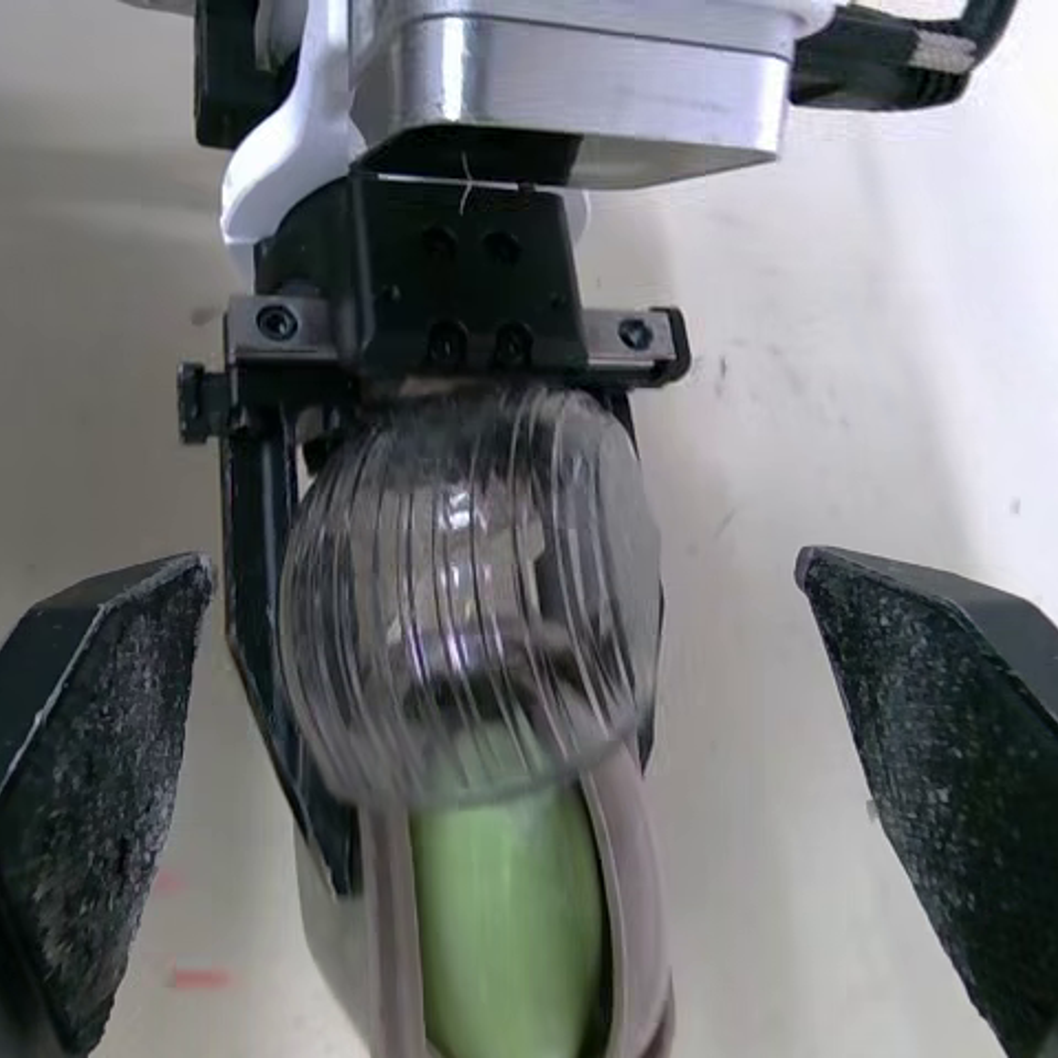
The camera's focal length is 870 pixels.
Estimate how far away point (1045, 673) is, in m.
0.066
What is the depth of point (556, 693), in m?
0.098
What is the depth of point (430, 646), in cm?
9.7
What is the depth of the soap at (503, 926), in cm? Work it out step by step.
Physical size ≈ 2.1 cm
Edge pixels: (421, 932), (601, 920)
Apparent size = √((601 - 421)² + (932 - 920)²) = 180 px
Depth = focal length · physical size / apparent size = 870 · 2.1 / 180 = 10.2 cm
